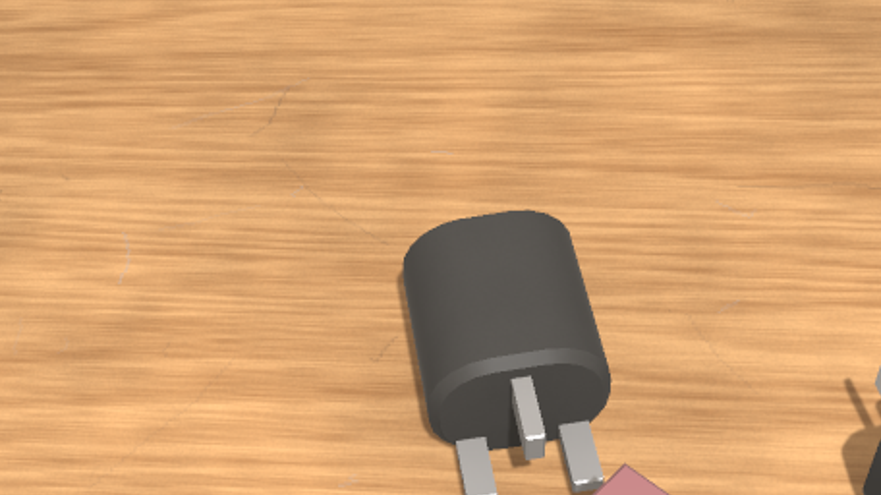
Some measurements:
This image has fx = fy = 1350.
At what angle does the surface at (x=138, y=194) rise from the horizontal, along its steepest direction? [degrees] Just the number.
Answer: 0
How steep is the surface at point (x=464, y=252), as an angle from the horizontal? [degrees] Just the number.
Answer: 6
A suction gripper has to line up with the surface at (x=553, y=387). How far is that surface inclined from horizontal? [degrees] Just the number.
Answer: 90
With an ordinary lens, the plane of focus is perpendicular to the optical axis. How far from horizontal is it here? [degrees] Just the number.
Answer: 42
